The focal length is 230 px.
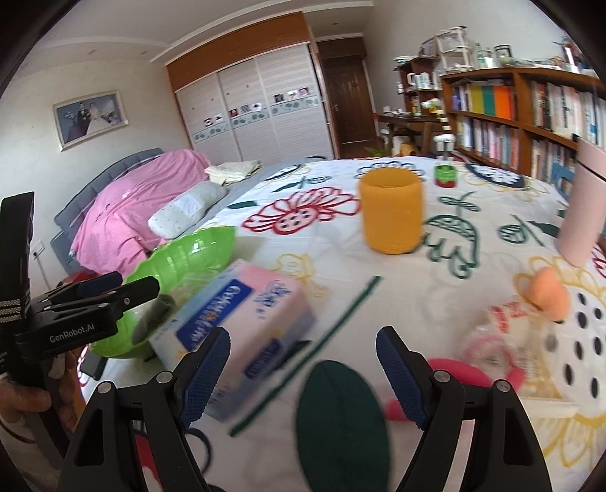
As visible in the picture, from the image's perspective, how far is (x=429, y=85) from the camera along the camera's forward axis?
128.9 cm

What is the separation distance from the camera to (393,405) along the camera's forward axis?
0.121m

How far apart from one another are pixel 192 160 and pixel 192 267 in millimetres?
2244

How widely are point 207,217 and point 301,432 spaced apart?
1544 millimetres

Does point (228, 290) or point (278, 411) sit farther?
point (228, 290)

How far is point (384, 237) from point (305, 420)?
18.7 cm

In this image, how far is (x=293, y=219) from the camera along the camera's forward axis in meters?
0.366

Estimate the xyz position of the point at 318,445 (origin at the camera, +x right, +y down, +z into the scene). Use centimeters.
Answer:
(0.9, 11.8, 12.2)

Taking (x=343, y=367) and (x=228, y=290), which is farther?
(x=228, y=290)

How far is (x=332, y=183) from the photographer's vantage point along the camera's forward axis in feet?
1.463

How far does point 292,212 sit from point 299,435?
0.332 m

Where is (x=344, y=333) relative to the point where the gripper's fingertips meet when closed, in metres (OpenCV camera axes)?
(0.032, 0.019, 0.059)

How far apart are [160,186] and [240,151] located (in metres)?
2.212

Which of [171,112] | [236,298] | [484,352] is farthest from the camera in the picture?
[171,112]

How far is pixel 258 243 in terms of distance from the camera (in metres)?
0.333

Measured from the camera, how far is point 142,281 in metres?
0.154

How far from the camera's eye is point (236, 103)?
282.7 centimetres

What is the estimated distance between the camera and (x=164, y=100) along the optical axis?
8.011 ft

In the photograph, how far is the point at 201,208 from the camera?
1.489 metres

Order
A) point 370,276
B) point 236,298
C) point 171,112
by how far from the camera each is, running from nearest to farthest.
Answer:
1. point 236,298
2. point 370,276
3. point 171,112

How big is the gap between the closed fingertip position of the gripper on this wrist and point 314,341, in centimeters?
6.5

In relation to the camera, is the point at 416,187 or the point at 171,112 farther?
the point at 171,112

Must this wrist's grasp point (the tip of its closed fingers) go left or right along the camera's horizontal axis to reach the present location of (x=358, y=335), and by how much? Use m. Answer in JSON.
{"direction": "right", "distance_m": 0.043}

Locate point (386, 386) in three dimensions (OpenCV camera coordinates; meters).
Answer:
(0.058, 0.085, 0.143)

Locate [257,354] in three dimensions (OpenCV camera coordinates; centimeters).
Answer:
(-3.3, 6.2, 15.7)

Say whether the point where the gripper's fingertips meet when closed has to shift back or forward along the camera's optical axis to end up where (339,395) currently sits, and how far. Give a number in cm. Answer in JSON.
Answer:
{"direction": "forward", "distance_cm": 1.9}

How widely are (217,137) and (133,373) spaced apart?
3.915 m
